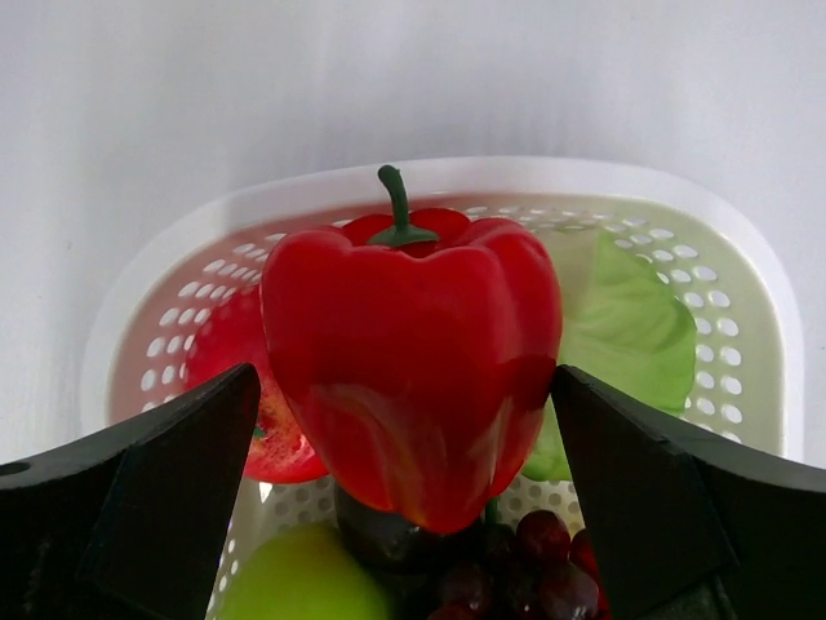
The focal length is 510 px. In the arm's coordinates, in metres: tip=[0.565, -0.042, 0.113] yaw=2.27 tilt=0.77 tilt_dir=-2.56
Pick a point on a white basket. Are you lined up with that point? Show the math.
White basket: at (720, 268)
Where the gripper would land if it went straight down: (408, 379)
Error right in the image ≈ 0.111 m
Error up in the image ≈ 0.034 m
Image right, in the arm's axes = (cos(yaw), sin(yaw)) = (cos(2.27), sin(2.27)) = (-0.644, 0.765)
Image up, in the arm's axes = (-sin(yaw), cos(yaw)) = (-0.765, -0.644)
Move = error right * image right + error up * image up = 0.111 * (-0.644, 0.765) + 0.034 * (-0.765, -0.644) = (-0.097, 0.063) m
Goal = tip + move = (0.565, -0.042) + (-0.097, 0.063) = (0.468, 0.021) m
Length of the move = sqrt((-0.097)^2 + 0.063^2) = 0.116 m
Lined up (within 0.02 m)? 0.116 >= 0.02, so no
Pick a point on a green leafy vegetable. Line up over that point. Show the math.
Green leafy vegetable: at (629, 335)
Where the gripper would land if it went straight down: (408, 379)
Error right in the image ≈ 0.075 m
Error up in the image ≈ 0.011 m
Image right, in the arm's axes = (cos(yaw), sin(yaw)) = (cos(2.27), sin(2.27)) = (-0.644, 0.765)
Image up, in the arm's axes = (-sin(yaw), cos(yaw)) = (-0.765, -0.644)
Move = error right * image right + error up * image up = 0.075 * (-0.644, 0.765) + 0.011 * (-0.765, -0.644) = (-0.057, 0.050) m
Goal = tip + move = (0.565, -0.042) + (-0.057, 0.050) = (0.508, 0.008) m
Length of the move = sqrt((-0.057)^2 + 0.050^2) = 0.076 m
Lined up already (within 0.02 m)? 0.076 >= 0.02, so no
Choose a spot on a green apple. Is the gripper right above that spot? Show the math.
Green apple: at (300, 575)
Where the gripper would land if it went straight down: (408, 379)
Error right in the image ≈ -0.037 m
Error up in the image ≈ -0.085 m
Image right, in the arm's axes = (cos(yaw), sin(yaw)) = (cos(2.27), sin(2.27)) = (-0.644, 0.765)
Image up, in the arm's axes = (-sin(yaw), cos(yaw)) = (-0.765, -0.644)
Move = error right * image right + error up * image up = -0.037 * (-0.644, 0.765) + (-0.085) * (-0.765, -0.644) = (0.089, 0.026) m
Goal = tip + move = (0.565, -0.042) + (0.089, 0.026) = (0.654, -0.016) m
Length of the move = sqrt(0.089^2 + 0.026^2) = 0.093 m
Lined up (within 0.02 m)? 0.093 >= 0.02, so no
